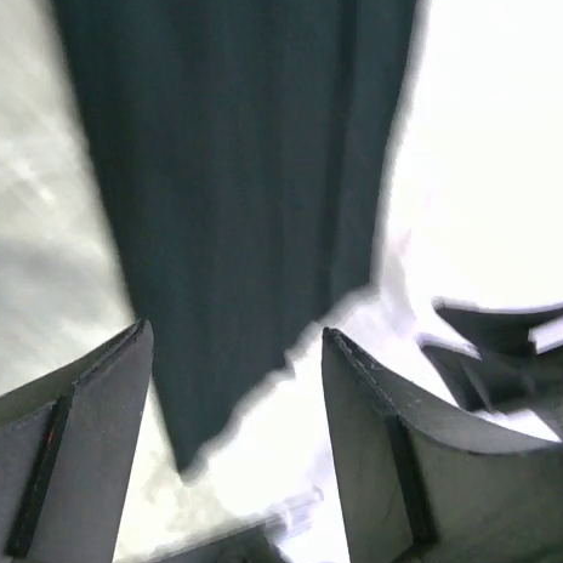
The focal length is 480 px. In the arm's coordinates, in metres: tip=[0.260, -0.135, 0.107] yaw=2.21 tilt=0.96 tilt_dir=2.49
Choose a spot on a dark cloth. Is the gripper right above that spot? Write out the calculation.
Dark cloth: at (238, 102)
Going straight down, the gripper lands at: (50, 234)
Error right in the picture: about 0.115 m
Error up in the picture: about 0.026 m
Picture right, in the arm's axes = (cos(yaw), sin(yaw)) = (cos(2.21), sin(2.21)) = (-0.597, 0.803)
Picture up, in the arm's axes = (-sin(yaw), cos(yaw)) = (-0.803, -0.597)
Move = error right * picture right + error up * picture up = 0.115 * (-0.597, 0.803) + 0.026 * (-0.803, -0.597) = (-0.090, 0.077) m
New position = tip + move = (0.260, -0.135) + (-0.090, 0.077) = (0.170, -0.058) m
Length of the move = sqrt((-0.090)^2 + 0.077^2) = 0.118 m
Lined up (within 0.02 m)? 0.118 >= 0.02, so no
